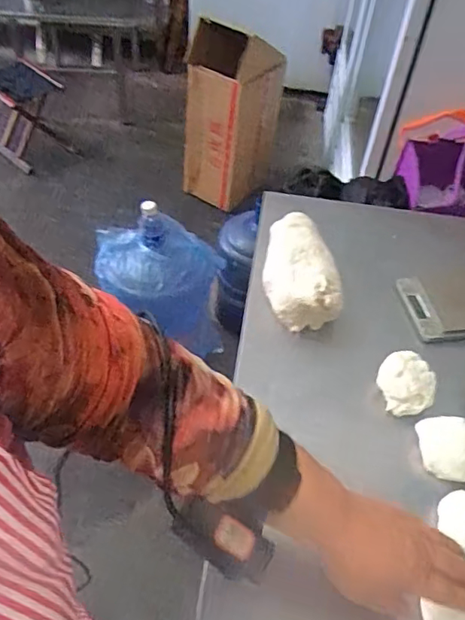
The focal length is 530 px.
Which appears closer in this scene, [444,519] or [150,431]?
[150,431]

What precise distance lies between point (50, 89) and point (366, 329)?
191.1 cm

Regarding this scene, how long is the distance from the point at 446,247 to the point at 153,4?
2.258 meters

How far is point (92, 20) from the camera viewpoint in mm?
2105

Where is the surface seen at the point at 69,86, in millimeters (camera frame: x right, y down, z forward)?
(-678, -932, 2195)

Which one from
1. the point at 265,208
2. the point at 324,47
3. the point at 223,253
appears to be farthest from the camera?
the point at 324,47

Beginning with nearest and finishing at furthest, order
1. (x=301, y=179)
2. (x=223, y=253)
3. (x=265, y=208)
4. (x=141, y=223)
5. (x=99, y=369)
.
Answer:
(x=99, y=369) → (x=265, y=208) → (x=301, y=179) → (x=141, y=223) → (x=223, y=253)

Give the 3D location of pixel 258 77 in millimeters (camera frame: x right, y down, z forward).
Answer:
(86, -766, 1733)

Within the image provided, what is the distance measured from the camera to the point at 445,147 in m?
0.993

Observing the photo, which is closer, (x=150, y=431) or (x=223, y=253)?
(x=150, y=431)

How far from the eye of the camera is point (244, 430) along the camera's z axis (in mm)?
375

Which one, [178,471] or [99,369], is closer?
[99,369]

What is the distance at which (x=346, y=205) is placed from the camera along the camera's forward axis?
0.876 metres

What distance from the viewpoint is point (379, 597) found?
0.418 meters

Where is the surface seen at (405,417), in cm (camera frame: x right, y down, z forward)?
(19.3, 12.1, 59.3)

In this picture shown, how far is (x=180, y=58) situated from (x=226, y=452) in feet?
8.521

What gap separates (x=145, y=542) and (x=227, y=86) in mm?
1362

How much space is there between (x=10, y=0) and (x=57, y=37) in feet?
0.863

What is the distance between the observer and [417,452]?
570mm

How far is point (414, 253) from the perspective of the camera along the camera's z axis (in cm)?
80.3

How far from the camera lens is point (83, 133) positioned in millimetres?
2306

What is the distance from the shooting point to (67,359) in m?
0.288

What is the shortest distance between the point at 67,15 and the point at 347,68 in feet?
3.935
